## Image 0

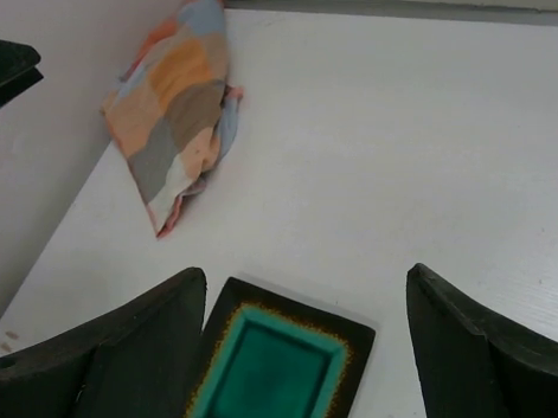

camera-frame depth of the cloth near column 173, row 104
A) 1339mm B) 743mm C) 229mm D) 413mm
B
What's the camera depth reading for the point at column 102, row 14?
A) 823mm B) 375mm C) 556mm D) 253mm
A
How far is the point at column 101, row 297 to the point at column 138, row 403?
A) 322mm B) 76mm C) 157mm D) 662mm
D
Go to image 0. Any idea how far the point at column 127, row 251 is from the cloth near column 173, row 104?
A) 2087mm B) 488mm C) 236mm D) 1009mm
C
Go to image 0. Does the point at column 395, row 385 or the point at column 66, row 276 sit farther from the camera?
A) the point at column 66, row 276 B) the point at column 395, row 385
A
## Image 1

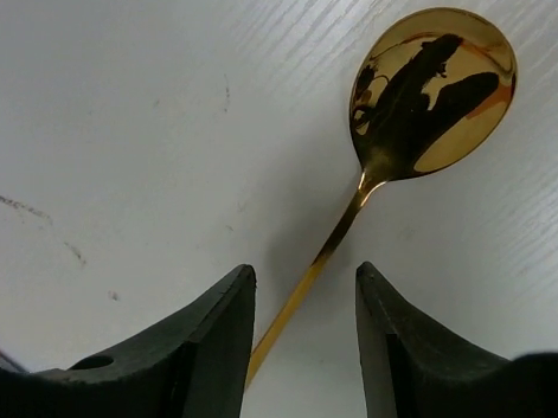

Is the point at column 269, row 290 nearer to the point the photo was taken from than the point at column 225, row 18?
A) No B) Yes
A
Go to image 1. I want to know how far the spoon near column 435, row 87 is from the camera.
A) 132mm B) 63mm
A
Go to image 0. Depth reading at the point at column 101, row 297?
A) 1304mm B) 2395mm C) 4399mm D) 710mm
D
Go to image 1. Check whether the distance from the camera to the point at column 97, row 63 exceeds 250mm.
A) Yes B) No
B
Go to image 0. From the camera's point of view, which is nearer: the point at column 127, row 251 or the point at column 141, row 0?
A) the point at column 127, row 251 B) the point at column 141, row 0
A
